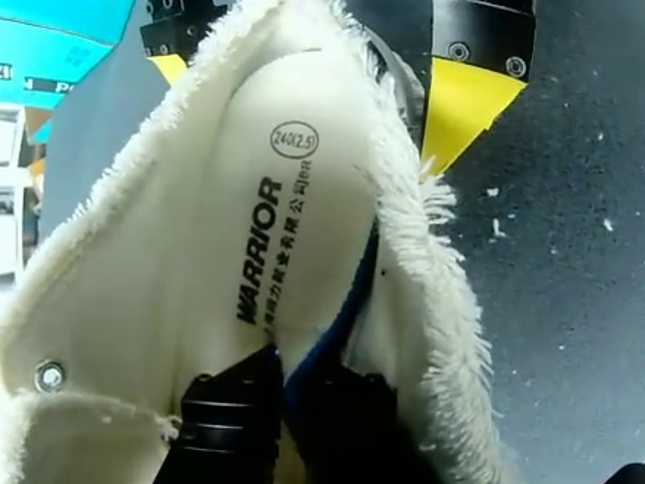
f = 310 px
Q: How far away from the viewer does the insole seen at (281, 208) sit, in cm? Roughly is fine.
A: 10 centimetres
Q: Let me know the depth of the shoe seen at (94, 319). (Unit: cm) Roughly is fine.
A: 7 centimetres
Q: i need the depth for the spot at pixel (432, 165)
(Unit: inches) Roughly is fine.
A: 3 inches
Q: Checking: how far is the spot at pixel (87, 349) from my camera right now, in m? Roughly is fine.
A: 0.07 metres
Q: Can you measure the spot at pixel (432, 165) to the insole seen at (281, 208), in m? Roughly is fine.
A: 0.05 metres
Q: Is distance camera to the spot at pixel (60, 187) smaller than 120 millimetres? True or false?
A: False
